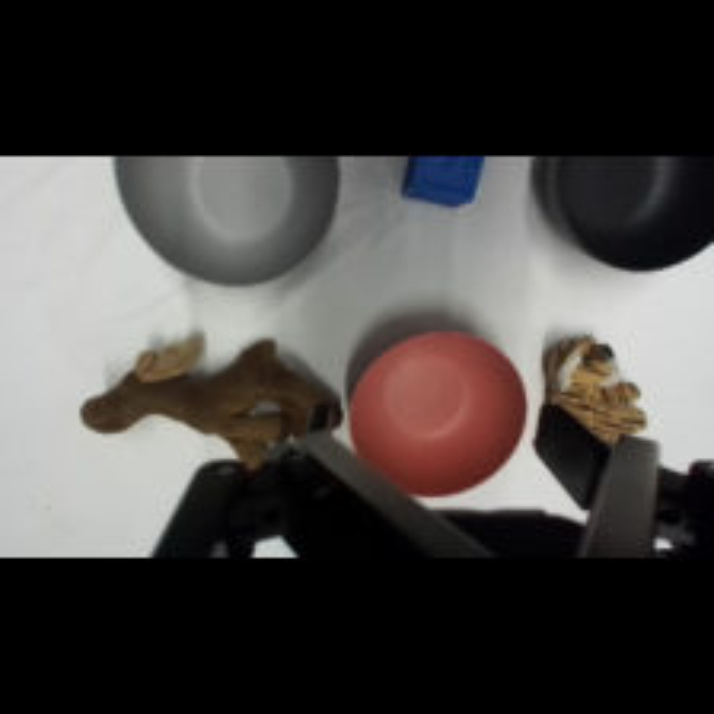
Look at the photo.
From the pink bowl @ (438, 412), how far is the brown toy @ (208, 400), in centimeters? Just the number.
24.2
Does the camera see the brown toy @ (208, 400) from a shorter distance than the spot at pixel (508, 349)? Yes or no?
Yes
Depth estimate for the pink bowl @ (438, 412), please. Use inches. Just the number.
17.0
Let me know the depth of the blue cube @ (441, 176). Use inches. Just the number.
12.9
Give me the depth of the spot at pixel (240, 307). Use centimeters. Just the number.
39.2
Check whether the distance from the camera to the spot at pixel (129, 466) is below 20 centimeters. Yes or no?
No
